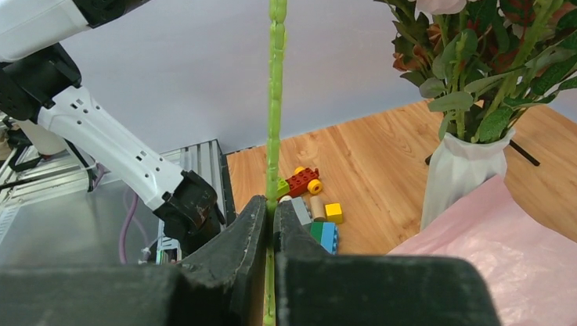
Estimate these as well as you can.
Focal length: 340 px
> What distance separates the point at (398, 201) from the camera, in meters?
0.601 m
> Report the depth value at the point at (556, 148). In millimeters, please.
635 mm
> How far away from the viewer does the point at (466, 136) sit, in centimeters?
34.5 cm
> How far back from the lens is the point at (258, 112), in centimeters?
80.8 cm
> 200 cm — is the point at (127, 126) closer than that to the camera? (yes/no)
yes
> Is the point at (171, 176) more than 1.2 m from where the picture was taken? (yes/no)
no
